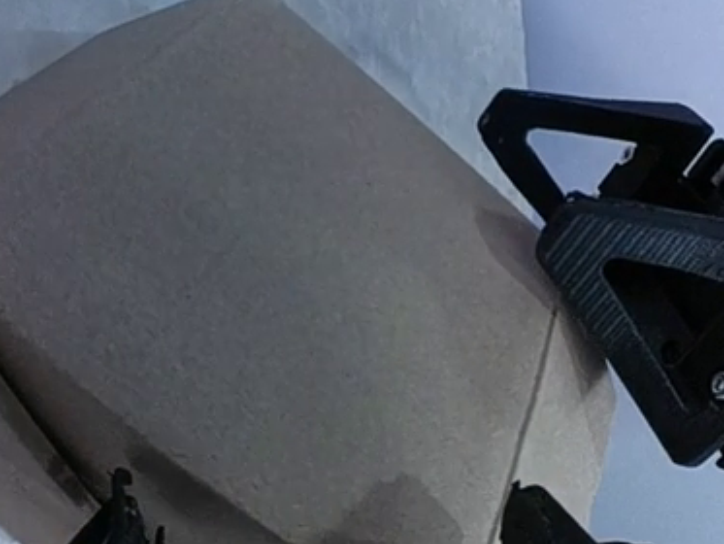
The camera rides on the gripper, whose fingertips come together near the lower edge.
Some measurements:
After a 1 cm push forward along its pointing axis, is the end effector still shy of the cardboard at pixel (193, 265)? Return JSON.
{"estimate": true}
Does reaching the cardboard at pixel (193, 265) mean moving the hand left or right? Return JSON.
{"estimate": "left"}
